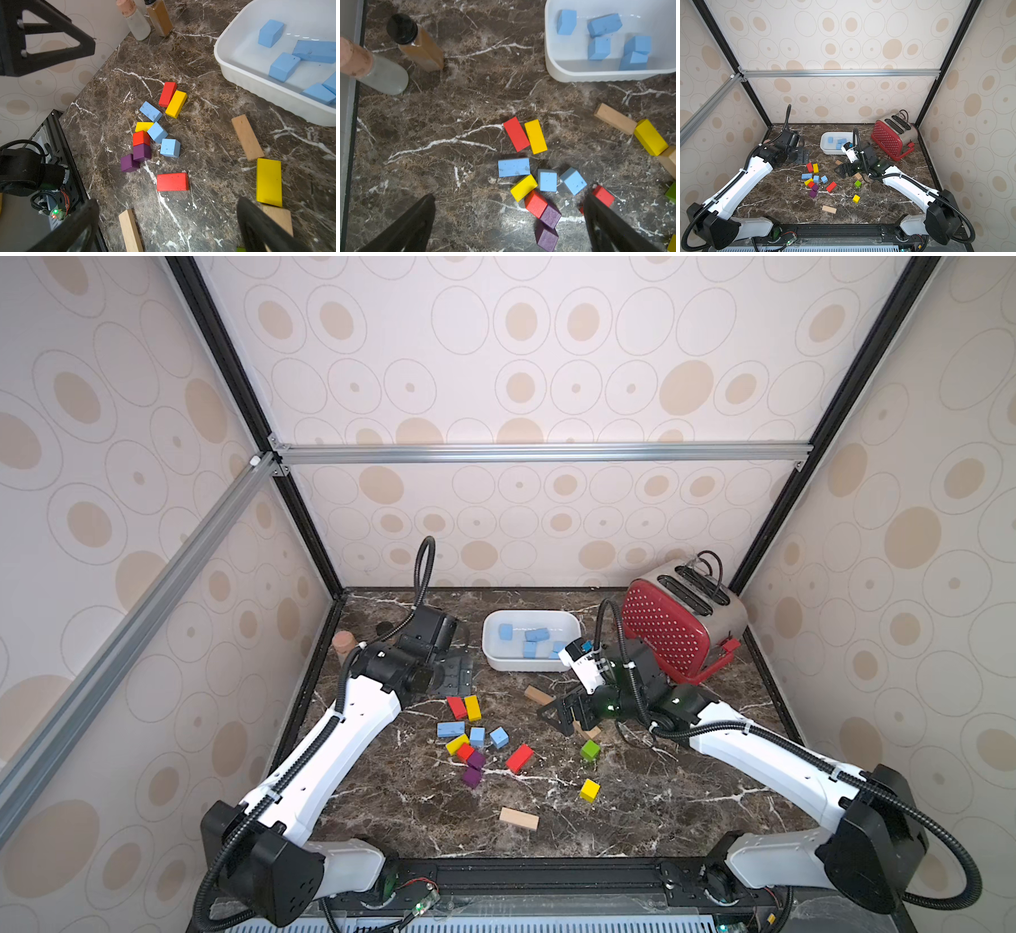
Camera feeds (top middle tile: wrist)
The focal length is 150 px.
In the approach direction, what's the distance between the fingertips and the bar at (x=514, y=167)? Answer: 15.2 cm along the approach axis.
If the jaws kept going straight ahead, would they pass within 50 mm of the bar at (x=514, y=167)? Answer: No.
